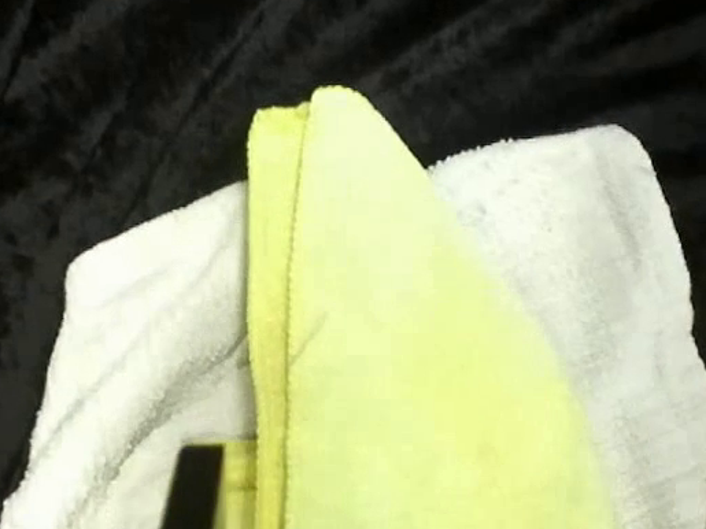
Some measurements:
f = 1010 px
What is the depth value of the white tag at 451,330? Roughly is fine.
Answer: I don't see a white tag.
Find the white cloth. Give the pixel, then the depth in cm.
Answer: 584,250, 37 centimetres
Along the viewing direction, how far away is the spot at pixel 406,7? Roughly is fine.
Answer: About 38 centimetres.
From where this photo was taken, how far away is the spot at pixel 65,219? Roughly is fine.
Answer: About 37 centimetres.
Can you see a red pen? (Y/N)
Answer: N.
